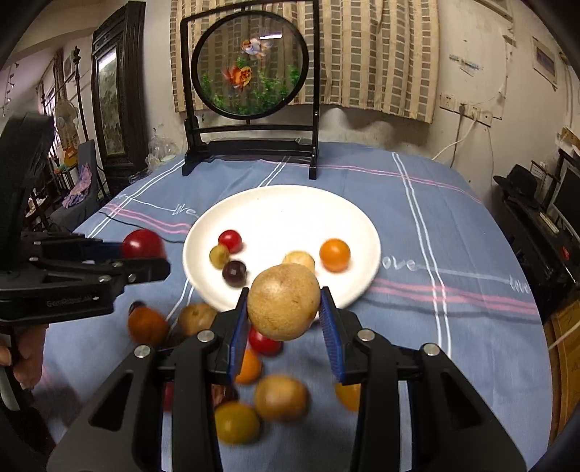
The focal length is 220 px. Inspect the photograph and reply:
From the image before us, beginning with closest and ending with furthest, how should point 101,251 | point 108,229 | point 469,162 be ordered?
1. point 101,251
2. point 108,229
3. point 469,162

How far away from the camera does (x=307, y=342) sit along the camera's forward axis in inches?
8.01

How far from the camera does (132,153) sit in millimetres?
1222

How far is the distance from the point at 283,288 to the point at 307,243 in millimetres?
214

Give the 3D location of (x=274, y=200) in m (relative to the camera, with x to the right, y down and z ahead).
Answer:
(-0.022, -0.062, 0.377)

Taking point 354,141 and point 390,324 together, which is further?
point 354,141

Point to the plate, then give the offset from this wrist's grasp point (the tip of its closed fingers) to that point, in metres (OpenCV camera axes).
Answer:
(290, 206), offset (0.004, -0.088, 0.243)

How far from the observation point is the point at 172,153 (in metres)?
1.34

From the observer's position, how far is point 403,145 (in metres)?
0.97

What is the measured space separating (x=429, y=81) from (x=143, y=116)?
1797mm

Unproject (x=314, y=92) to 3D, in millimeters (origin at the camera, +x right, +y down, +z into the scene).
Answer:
(62, -327, 426)

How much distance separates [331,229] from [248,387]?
241mm

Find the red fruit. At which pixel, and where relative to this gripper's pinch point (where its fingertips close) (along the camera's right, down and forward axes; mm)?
(142, 244), offset (-110, -31, 13)

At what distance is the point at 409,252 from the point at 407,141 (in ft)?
3.10

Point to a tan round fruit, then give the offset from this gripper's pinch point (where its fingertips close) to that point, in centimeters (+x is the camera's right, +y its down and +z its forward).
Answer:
(283, 301), offset (-0.3, -0.8, -3.3)

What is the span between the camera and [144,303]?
235 mm

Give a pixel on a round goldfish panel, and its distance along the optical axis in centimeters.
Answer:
[250, 68], 41.2 centimeters

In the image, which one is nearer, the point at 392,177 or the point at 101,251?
the point at 101,251

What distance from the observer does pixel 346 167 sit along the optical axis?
1.664 feet

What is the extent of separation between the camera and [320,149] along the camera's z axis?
2.033 ft

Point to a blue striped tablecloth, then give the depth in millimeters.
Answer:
(434,236), 305 millimeters

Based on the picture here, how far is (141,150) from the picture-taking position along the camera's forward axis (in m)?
1.27
